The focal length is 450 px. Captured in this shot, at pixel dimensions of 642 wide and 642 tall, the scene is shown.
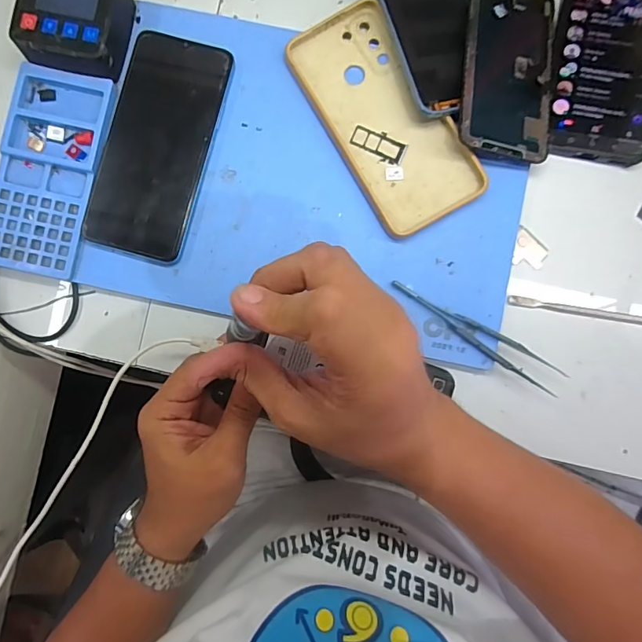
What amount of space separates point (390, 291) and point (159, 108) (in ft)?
0.71

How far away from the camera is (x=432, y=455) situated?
0.24m

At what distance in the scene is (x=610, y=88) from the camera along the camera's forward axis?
35.7 centimetres

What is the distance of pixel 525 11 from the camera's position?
358 mm

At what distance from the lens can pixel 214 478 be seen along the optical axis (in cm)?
27.1

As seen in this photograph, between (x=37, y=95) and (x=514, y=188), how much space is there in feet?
1.18

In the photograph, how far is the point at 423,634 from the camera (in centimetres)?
28.5

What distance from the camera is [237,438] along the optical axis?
0.28 meters

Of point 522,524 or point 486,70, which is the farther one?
point 486,70

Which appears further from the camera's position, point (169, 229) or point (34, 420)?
point (34, 420)

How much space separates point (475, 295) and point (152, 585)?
0.30 metres

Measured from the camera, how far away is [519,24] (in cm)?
35.5

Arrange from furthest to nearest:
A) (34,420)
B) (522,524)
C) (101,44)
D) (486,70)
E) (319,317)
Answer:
(34,420)
(486,70)
(101,44)
(522,524)
(319,317)

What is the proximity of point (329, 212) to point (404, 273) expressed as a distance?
71 millimetres

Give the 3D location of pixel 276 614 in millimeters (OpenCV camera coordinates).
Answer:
(-30, 189, 283)

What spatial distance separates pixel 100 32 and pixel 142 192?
0.11 metres

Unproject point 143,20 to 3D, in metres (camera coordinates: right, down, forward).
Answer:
(-0.138, -0.230, 0.336)

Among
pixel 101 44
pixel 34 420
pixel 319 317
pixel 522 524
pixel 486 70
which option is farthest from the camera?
pixel 34 420

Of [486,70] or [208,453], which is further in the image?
[486,70]

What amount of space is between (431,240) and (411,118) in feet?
0.30

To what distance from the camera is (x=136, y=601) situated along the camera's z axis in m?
0.28

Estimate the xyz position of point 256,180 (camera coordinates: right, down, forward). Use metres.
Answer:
(-0.050, -0.105, 0.335)

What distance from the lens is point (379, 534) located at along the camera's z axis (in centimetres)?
34.2
